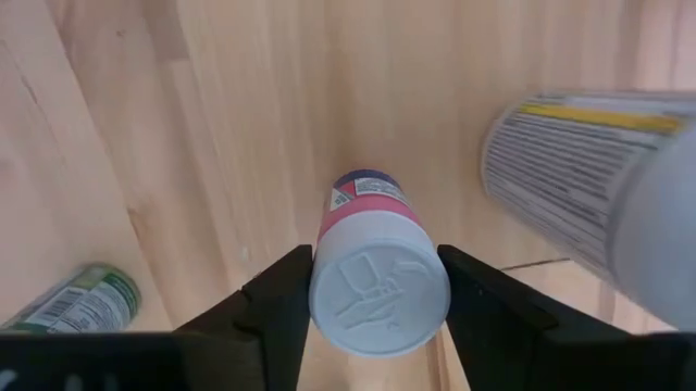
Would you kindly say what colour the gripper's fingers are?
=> Black
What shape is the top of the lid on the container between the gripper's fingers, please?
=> The top of the lid is round.
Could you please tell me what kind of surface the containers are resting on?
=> They are on a light-coloured wooden surface.
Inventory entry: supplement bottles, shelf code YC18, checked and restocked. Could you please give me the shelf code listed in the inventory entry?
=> YC18
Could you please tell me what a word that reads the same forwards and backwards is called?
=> Such a word is called a palindrome.
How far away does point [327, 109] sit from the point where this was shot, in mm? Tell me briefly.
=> Somewhere near 166 mm.
